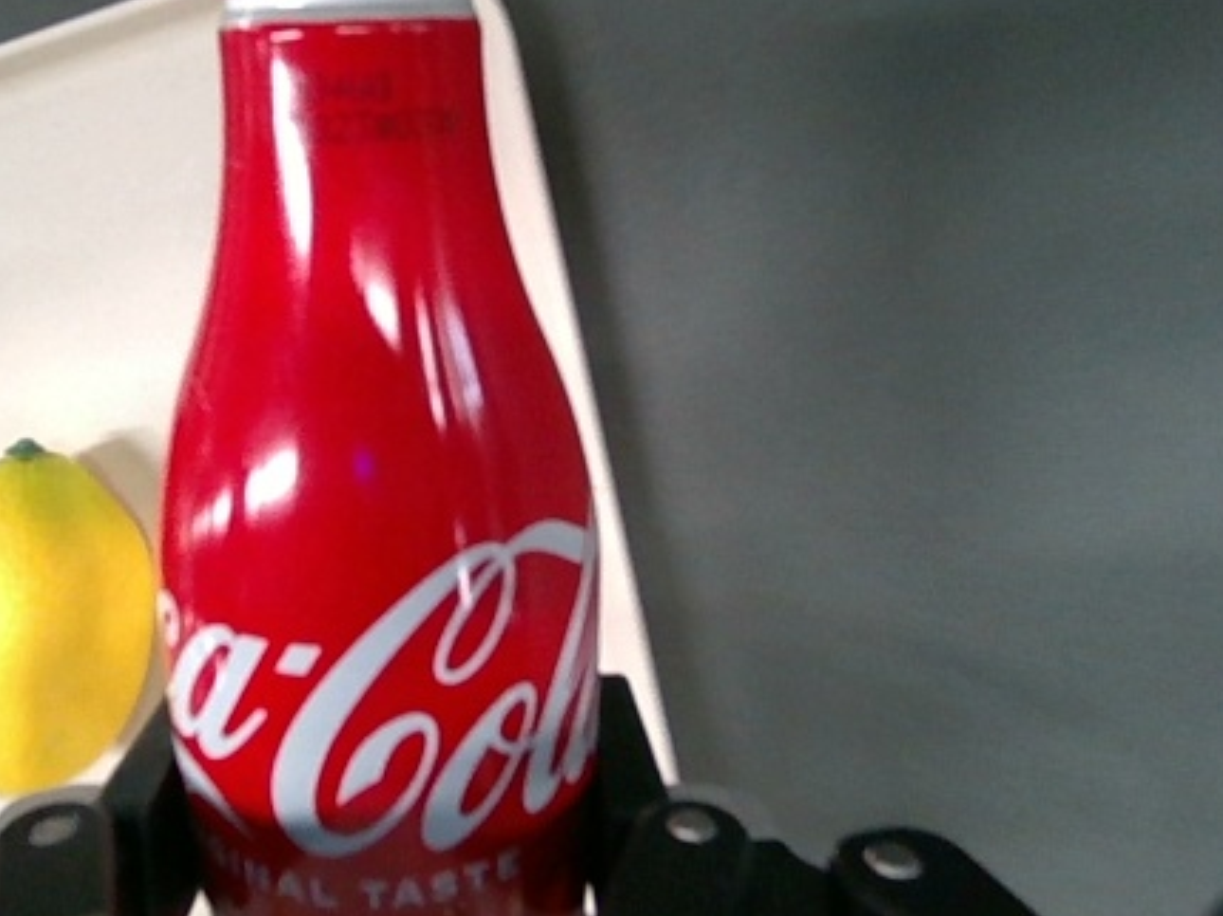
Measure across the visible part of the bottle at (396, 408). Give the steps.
Actual size: about 4.2 cm
Endpoints: (177, 408), (570, 408)
Size in the image = 570 - 177 = 393 px
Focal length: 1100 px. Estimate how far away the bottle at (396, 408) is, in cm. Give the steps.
Depth = focal length * actual size / size in the image = 1100 * 4.2 / 393 = 11.8 cm
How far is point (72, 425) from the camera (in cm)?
28.0
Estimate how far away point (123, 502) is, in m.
0.259
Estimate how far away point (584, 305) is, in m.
0.245
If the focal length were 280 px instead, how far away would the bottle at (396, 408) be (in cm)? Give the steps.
Depth = focal length * actual size / size in the image = 280 * 4.2 / 393 = 3.0 cm
